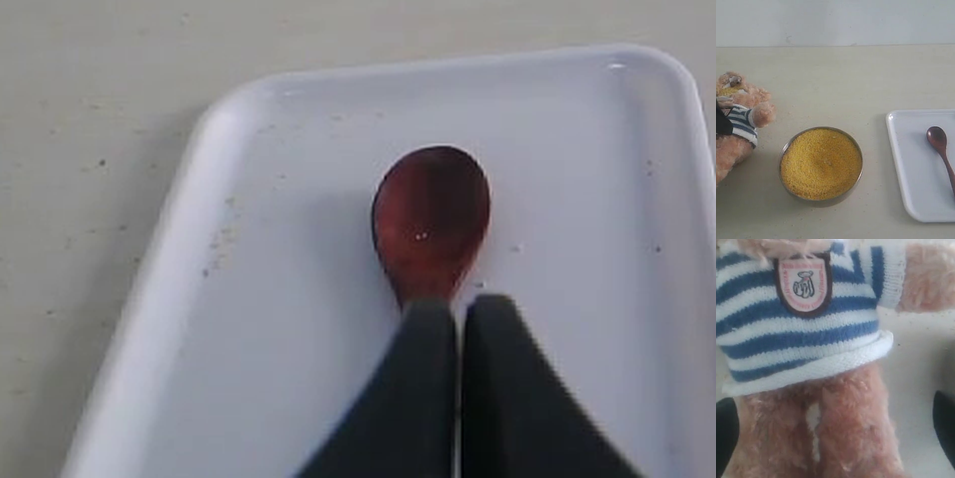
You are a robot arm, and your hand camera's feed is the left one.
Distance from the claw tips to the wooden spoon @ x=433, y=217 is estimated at 21.4cm.
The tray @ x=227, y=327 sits 23.0cm from the gripper's fingertips.
